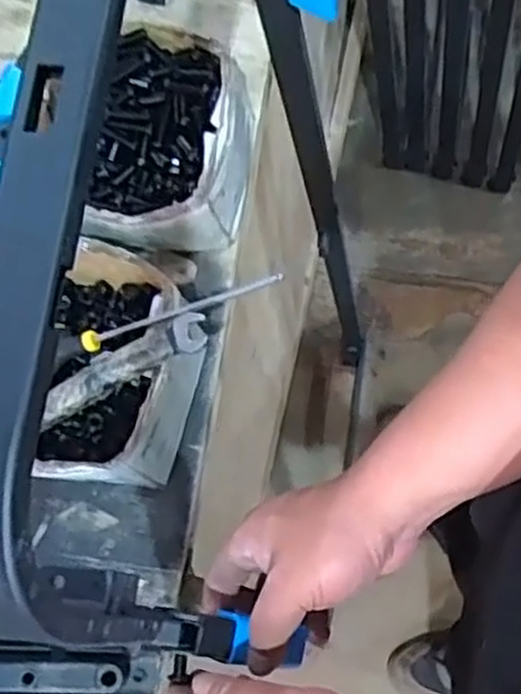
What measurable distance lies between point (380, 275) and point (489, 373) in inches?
44.00

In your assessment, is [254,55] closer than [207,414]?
No

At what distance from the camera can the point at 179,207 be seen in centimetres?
59.2

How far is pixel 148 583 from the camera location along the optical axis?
57.9cm

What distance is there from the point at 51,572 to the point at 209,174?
0.319m

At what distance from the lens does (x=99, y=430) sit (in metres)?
0.589

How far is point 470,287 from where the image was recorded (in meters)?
1.452

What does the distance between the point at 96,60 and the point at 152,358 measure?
0.785 feet

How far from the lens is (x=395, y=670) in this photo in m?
1.201

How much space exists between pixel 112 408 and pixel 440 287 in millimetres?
985

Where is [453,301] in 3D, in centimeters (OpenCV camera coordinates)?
(35.8, -8.3, 144.7)

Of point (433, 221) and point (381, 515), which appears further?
point (433, 221)

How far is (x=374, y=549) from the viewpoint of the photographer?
410mm

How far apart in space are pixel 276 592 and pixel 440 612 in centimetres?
92.7

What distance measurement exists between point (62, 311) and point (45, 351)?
33.0 centimetres

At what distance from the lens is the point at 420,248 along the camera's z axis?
148.5cm

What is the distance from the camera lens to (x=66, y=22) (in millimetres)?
341

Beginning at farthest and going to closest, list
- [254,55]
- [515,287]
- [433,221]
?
[433,221]
[254,55]
[515,287]

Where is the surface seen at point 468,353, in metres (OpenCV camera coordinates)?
(0.103, 0.003, 0.383)

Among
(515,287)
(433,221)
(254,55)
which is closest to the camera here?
(515,287)

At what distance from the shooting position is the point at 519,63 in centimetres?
165.9

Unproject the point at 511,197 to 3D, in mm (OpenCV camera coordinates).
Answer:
(477, -282, 1501)

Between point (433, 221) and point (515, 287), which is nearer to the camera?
point (515, 287)
